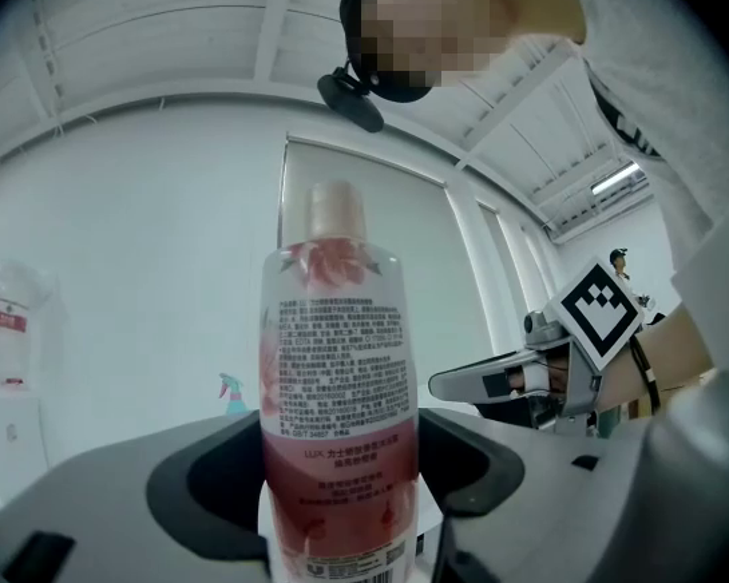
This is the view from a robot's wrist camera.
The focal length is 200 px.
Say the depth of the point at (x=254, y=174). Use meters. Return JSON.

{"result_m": 0.817}

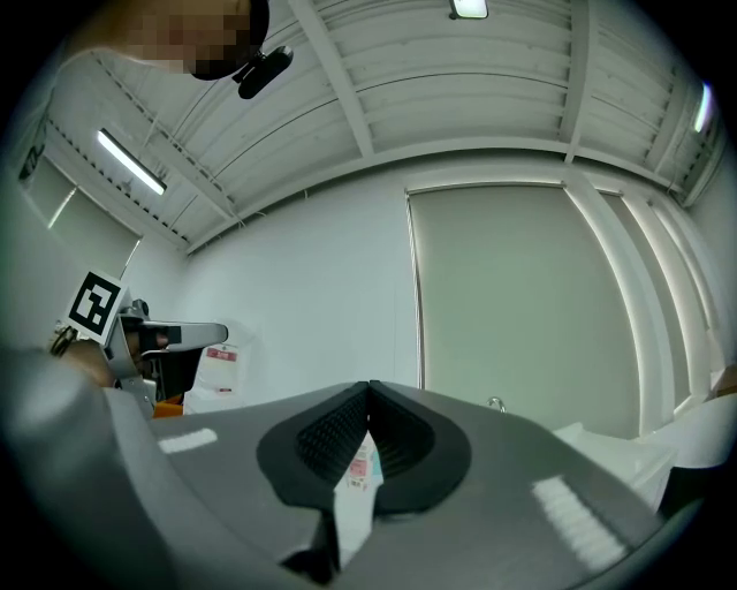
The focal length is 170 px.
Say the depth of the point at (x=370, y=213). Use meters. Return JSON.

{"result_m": 1.156}

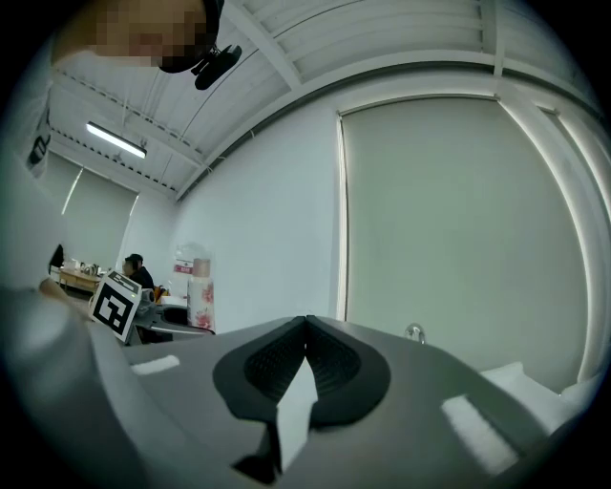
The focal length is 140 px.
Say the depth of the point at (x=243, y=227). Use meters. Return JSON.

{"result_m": 0.919}

